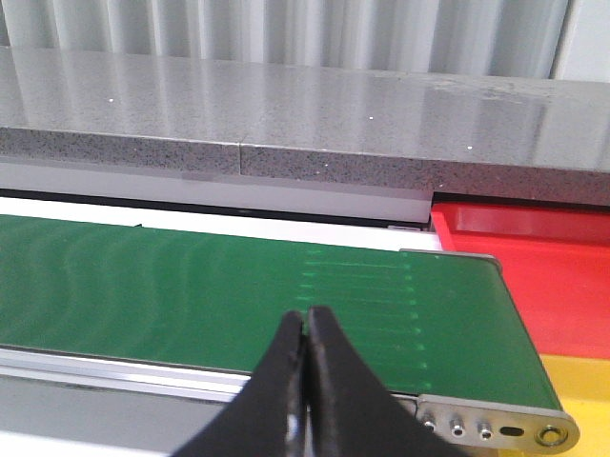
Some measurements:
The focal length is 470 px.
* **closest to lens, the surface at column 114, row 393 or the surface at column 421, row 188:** surface at column 114, row 393
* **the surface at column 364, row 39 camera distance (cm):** 95.8
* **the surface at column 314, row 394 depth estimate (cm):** 9.1
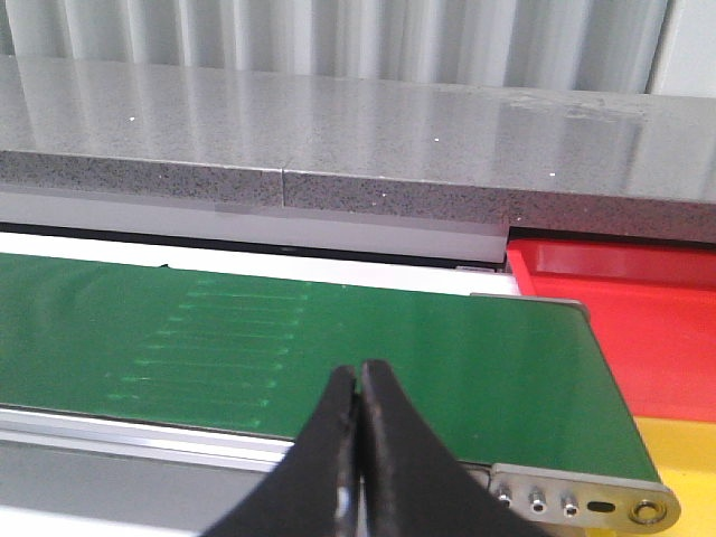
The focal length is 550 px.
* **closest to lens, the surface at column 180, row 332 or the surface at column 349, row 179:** surface at column 180, row 332
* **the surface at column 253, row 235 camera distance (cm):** 57.6
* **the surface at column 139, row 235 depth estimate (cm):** 59.6
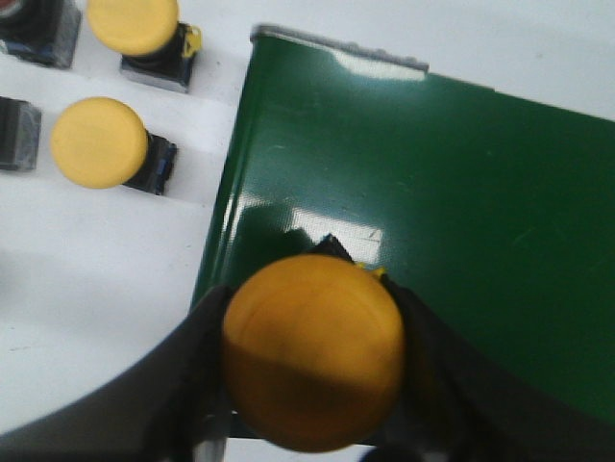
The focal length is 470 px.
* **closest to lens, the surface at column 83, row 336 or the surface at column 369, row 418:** surface at column 369, row 418
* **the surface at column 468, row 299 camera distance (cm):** 21.1
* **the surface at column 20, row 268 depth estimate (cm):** 26.0
